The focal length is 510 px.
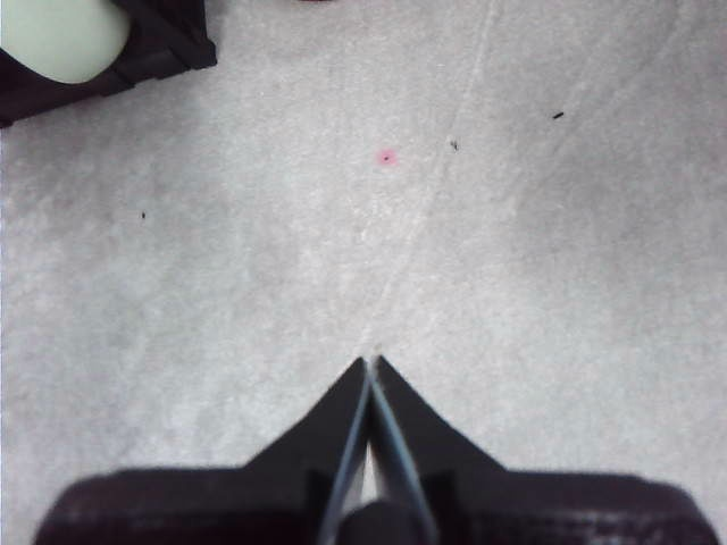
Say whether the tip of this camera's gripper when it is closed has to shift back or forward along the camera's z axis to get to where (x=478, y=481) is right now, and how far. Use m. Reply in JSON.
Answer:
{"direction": "back", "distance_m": 0.077}

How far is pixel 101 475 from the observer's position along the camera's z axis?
1.026 feet

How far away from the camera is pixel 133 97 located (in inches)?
13.19

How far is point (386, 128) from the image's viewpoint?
0.284m

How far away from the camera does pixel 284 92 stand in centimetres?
30.4

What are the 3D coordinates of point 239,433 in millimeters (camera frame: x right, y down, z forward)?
(-76, 92, 291)

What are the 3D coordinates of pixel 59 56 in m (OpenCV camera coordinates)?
(-0.148, -0.102, 0.243)

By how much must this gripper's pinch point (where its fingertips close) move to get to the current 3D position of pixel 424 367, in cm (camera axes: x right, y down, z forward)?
(2.7, 2.4, 13.2)

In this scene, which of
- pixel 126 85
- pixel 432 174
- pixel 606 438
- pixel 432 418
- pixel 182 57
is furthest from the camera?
pixel 126 85

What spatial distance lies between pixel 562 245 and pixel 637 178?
46 millimetres

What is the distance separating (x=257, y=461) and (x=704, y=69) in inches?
10.57

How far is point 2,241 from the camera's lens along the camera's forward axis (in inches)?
13.96

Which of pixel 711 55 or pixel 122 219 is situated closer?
pixel 711 55

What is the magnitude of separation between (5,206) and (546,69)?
36.2 cm

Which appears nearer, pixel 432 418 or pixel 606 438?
pixel 432 418

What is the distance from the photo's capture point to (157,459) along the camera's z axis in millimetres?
304

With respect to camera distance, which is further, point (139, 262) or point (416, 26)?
point (139, 262)

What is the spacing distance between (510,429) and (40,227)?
1.064ft

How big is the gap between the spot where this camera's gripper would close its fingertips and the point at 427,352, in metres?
0.137

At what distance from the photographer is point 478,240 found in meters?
0.264

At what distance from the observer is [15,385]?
339 millimetres

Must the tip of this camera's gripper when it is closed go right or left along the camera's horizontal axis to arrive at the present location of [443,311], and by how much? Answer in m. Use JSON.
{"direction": "right", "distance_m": 0.037}

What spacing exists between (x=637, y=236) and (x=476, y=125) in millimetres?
97

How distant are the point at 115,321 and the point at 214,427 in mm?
94

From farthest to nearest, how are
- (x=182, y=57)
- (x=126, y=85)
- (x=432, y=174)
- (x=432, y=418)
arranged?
1. (x=126, y=85)
2. (x=182, y=57)
3. (x=432, y=174)
4. (x=432, y=418)

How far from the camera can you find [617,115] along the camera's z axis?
251mm

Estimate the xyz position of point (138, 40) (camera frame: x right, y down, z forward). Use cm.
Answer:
(-13.6, -13.4, 29.7)
